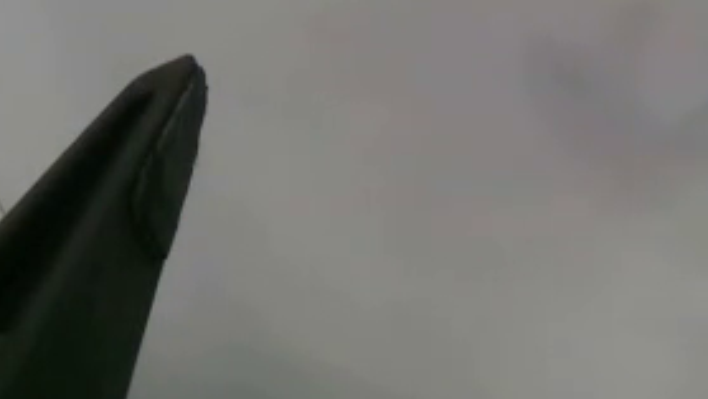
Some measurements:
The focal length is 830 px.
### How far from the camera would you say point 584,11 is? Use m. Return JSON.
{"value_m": 0.214}

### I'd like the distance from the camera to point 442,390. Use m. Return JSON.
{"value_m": 0.374}

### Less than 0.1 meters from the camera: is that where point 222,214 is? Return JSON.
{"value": false}

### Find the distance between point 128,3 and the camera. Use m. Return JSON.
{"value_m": 0.295}

